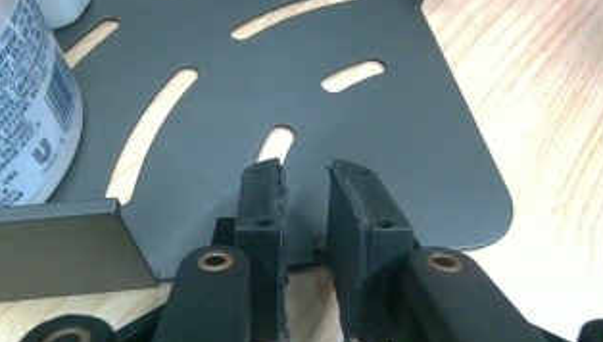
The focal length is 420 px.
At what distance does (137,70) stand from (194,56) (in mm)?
21

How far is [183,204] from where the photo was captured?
0.113 metres

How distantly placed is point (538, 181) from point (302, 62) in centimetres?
8.5

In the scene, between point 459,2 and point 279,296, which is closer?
point 279,296

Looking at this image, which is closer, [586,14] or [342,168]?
[342,168]

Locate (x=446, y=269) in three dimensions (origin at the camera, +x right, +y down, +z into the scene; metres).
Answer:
(0.023, 0.016, 0.067)

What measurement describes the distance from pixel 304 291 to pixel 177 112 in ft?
0.227

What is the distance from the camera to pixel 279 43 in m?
0.154

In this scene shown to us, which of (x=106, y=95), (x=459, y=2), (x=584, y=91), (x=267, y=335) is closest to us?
(x=267, y=335)

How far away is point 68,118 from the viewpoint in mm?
110

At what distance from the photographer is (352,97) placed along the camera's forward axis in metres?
0.142

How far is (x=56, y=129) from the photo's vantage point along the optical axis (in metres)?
0.104

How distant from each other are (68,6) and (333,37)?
9.7cm

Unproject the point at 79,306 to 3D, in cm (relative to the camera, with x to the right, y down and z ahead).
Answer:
(-5.5, 3.3, 9.7)

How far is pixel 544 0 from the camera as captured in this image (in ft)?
0.608

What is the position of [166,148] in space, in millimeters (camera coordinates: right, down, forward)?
(-41, -7, 123)

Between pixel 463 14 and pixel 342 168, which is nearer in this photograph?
pixel 342 168

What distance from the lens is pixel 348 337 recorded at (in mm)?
79

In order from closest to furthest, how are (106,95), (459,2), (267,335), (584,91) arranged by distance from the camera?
(267,335), (106,95), (584,91), (459,2)

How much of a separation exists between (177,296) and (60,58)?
3.41 inches

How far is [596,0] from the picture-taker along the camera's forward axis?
7.42 inches

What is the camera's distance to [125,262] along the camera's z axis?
8.6cm

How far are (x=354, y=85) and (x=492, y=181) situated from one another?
53mm
